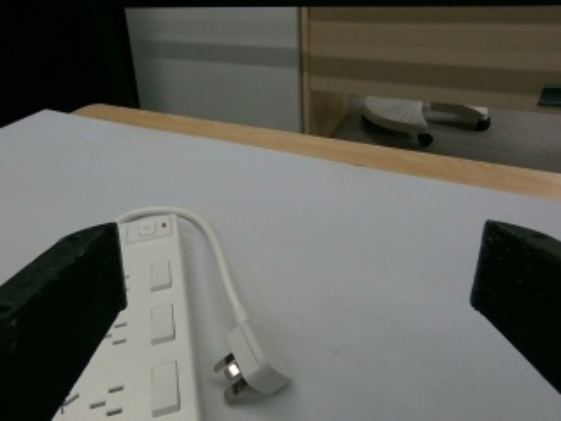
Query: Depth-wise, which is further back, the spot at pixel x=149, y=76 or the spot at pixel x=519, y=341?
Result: the spot at pixel x=149, y=76
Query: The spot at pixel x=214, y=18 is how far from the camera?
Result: 1.471 m
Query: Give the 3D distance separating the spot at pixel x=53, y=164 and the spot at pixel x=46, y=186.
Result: 0.061 m
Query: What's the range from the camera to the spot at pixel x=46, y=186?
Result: 0.431 m
